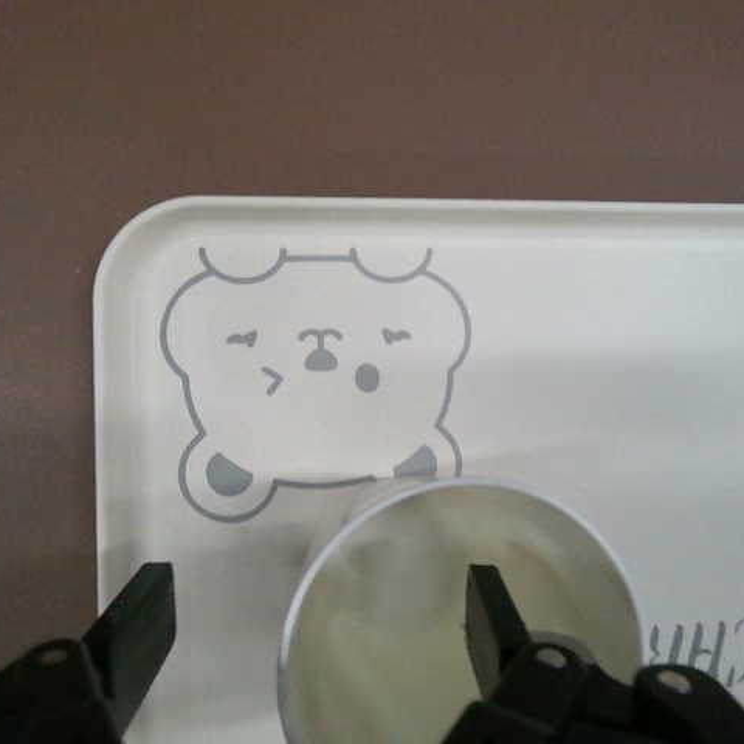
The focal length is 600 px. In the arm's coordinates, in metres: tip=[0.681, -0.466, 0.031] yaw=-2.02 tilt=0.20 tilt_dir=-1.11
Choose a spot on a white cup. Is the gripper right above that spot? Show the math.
White cup: at (374, 659)
Going straight down, the gripper lands at: (313, 577)
Gap right in the picture ≈ 0.018 m
Gap up in the picture ≈ -0.027 m
Picture right, in the arm's axes = (cos(yaw), sin(yaw)) = (cos(-2.02), sin(-2.02)) = (-0.434, -0.901)
Picture up, in the arm's axes = (-sin(yaw), cos(yaw)) = (0.901, -0.434)
Move = gap right × picture right + gap up × picture up = 0.018 × (-0.434, -0.901) + (-0.027) × (0.901, -0.434) = (-0.032, -0.005) m
New position = tip + move = (0.681, -0.466) + (-0.032, -0.005) = (0.649, -0.471) m
Distance to move = √((-0.032)² + (-0.005)²) = 0.032 m
Lined up (within 0.02 m)? 0.032 ≥ 0.02, so no
